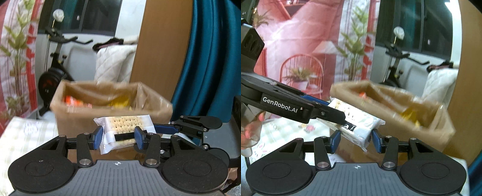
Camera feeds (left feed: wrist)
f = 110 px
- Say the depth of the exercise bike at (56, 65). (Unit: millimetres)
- That's 1046 millimetres.
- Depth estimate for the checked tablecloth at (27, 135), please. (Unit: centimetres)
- The checked tablecloth at (27, 135) sits about 34 centimetres away.
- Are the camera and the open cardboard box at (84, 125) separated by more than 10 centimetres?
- Yes
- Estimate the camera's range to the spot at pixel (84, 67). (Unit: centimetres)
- About 131 centimetres.
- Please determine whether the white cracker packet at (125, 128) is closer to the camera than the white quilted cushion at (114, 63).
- Yes
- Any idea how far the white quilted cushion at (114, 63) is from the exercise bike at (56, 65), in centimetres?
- My estimate is 72 centimetres.
